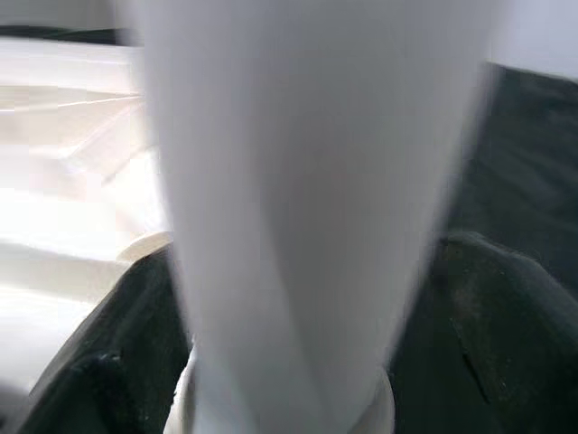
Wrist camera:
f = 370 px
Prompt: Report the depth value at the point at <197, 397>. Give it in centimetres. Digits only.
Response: 7.5

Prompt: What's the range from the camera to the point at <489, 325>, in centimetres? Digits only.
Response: 6.8

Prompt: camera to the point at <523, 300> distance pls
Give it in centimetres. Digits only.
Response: 6.7

